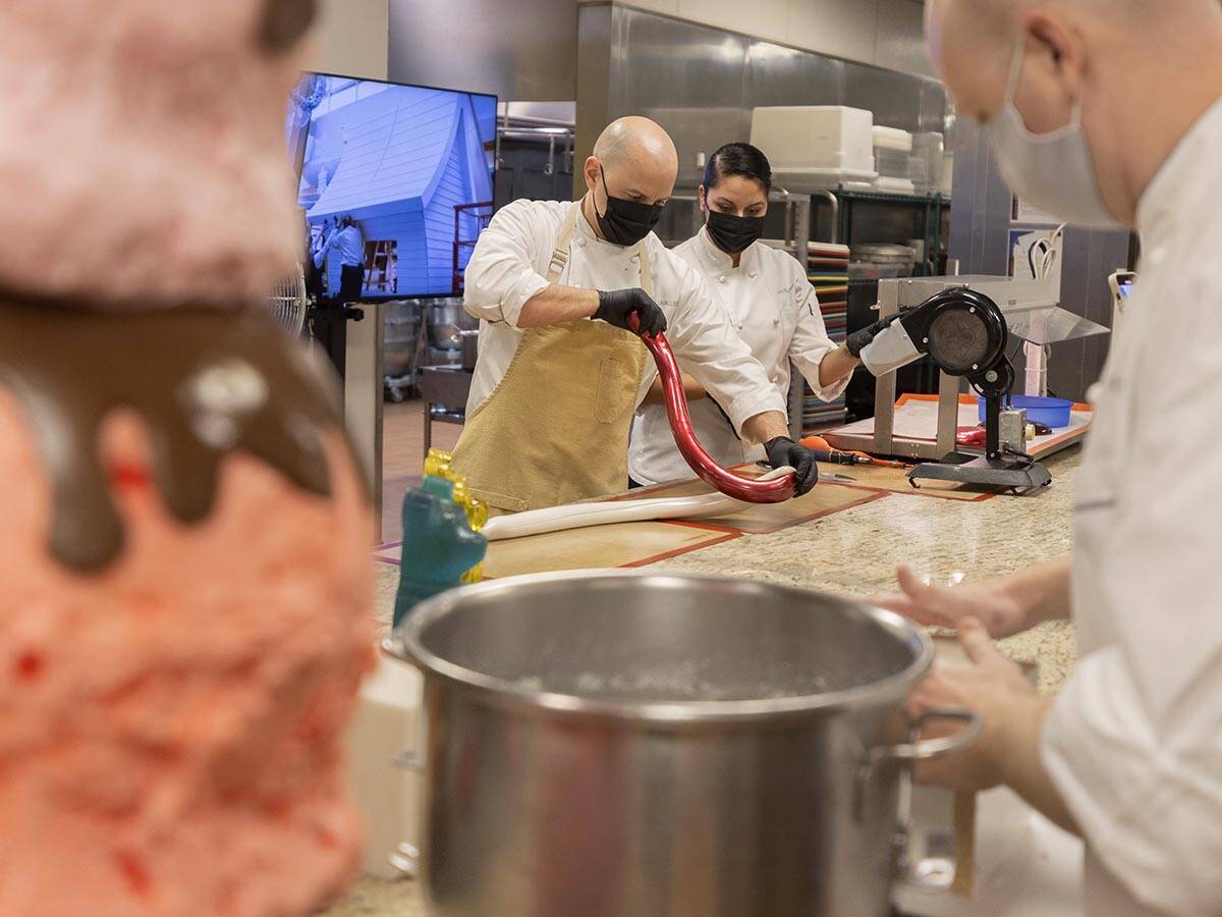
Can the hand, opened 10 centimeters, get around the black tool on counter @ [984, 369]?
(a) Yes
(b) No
b
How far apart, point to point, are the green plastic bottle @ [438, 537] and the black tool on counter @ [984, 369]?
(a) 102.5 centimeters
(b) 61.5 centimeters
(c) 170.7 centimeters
c
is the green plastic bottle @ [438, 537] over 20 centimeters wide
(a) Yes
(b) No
b
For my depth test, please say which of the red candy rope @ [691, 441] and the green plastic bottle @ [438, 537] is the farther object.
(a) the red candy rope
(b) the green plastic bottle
a
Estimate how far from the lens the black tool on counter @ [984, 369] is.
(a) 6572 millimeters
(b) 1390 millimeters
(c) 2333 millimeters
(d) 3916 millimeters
d
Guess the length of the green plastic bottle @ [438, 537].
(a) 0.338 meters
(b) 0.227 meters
b
